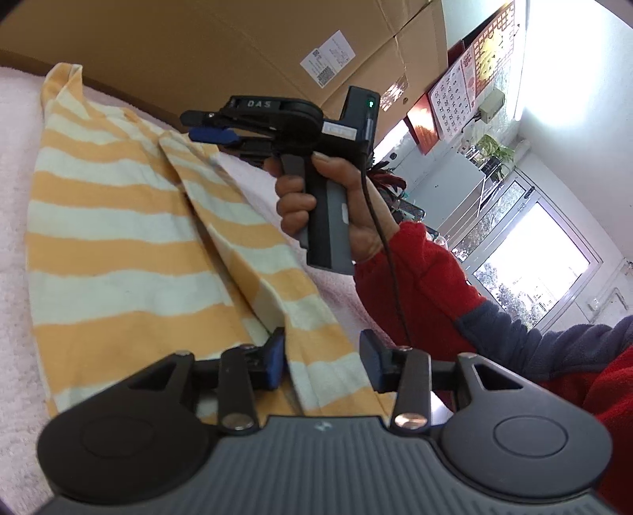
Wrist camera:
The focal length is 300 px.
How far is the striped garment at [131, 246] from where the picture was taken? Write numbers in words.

Thirteen centimetres.

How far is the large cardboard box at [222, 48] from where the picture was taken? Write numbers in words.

Twenty-nine centimetres.

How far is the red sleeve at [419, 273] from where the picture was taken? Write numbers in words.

Twenty-eight centimetres.

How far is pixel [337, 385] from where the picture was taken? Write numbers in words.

Sixteen centimetres.

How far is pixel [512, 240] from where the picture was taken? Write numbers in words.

Two hundred centimetres.

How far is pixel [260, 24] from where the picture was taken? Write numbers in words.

Twenty-nine centimetres.

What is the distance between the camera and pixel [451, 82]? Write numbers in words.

Seventy-three centimetres.

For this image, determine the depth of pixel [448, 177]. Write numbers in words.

One hundred sixteen centimetres.

